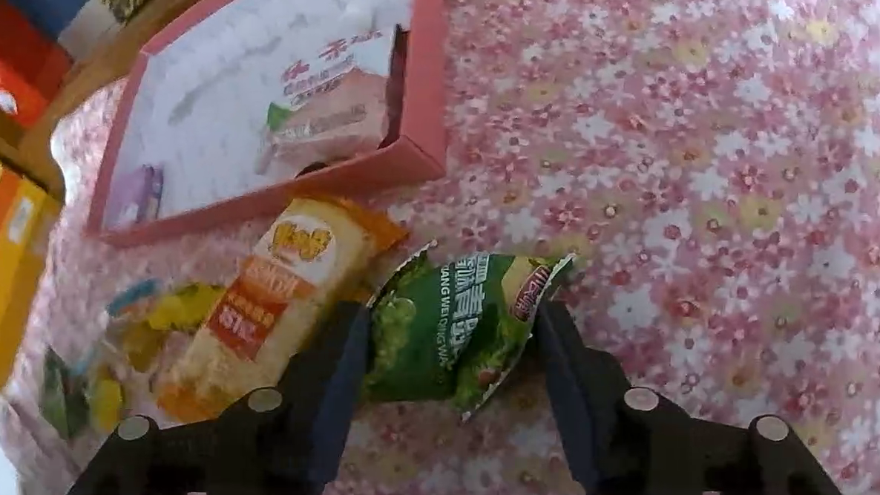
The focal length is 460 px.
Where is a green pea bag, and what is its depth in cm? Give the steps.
Position in the image: (448, 312)
Edge pixels: (458, 409), (475, 253)
Span in pixels = sqrt((475 - 458)**2 + (409 - 253)**2) = 157 px
True span ~ 4.2 cm
Depth = focal length * true span / span in pixels = 460 * 4.2 / 157 = 12.3 cm
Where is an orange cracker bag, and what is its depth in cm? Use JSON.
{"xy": [277, 290], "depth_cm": 14.0}
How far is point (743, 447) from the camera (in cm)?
6.1
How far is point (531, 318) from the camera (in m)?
0.114
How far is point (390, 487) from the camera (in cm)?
11.9
